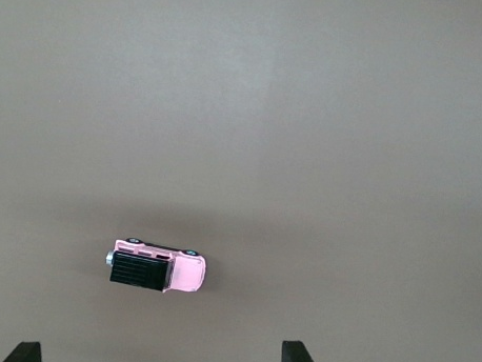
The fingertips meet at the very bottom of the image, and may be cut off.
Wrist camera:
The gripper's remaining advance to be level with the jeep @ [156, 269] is 35.5 centimetres.
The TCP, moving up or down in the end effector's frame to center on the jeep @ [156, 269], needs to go 6.4 centimetres down.
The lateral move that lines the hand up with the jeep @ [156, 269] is 3.2 centimetres left.
